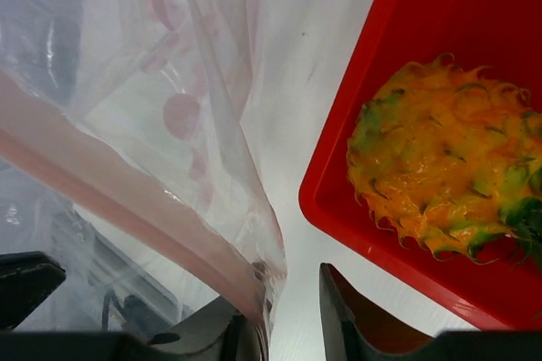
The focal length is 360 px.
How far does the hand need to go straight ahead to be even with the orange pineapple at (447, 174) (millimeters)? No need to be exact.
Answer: approx. 43 millimetres
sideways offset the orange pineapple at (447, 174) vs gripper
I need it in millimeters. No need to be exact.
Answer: right by 73 millimetres
